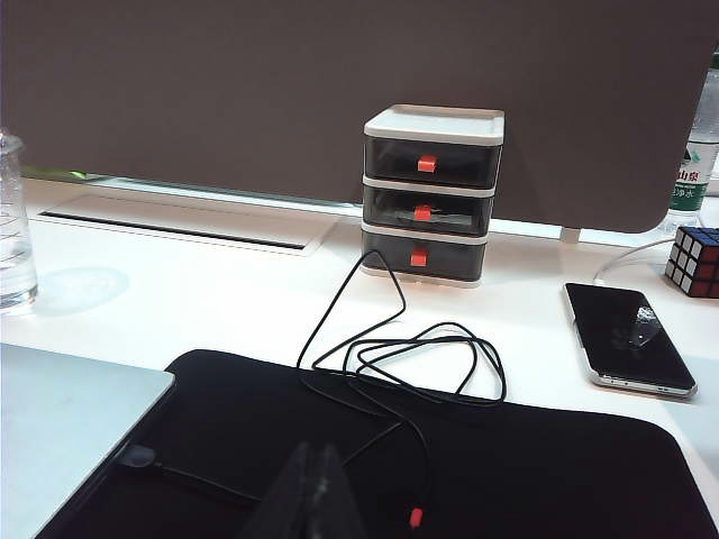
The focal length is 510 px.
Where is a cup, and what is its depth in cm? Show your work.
Location: (14, 225)
Endpoints: (19, 139), (19, 312)
Size in pixels = 312 - 139 = 173 px
Physical size ≈ 15.4 cm
Distance from the camera = focal length × physical size / size in pixels = 510 × 15.4 / 173 = 45.4 cm
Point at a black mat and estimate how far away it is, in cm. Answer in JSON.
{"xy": [506, 460], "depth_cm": 30.9}
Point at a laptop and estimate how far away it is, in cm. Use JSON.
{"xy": [67, 431], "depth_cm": 29.9}
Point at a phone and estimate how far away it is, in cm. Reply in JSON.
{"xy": [628, 338], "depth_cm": 43.0}
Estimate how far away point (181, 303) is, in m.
0.482
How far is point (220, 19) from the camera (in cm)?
63.9
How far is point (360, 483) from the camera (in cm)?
29.0
